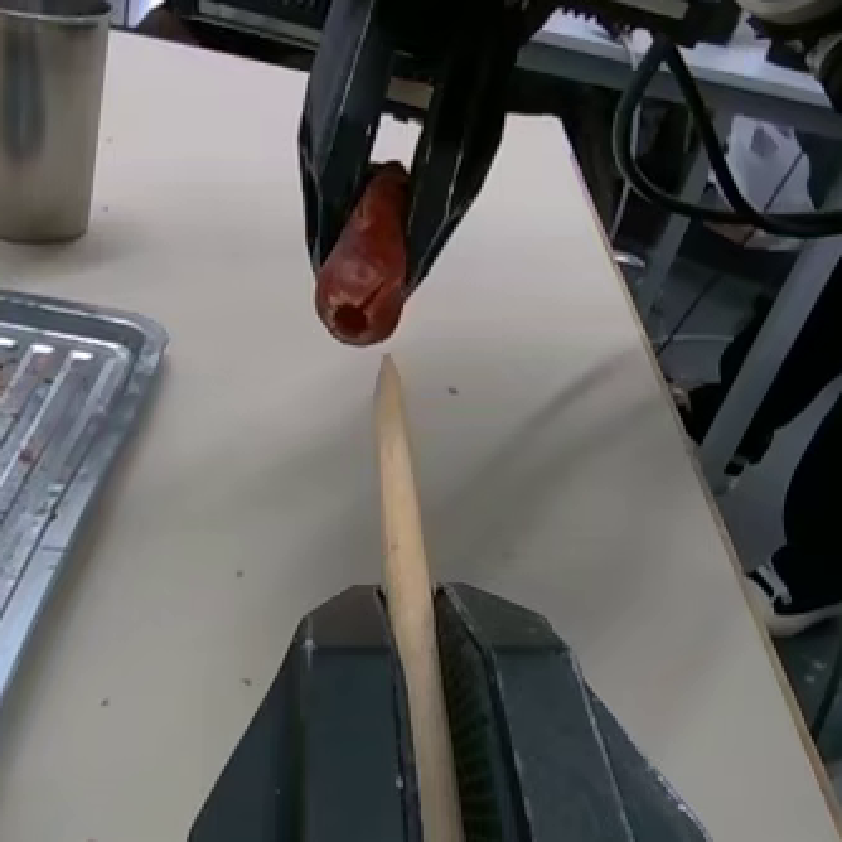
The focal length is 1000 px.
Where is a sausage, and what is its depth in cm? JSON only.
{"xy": [359, 296], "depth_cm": 17.3}
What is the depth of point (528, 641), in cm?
8.0
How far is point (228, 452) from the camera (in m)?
0.31
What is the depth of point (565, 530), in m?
0.31
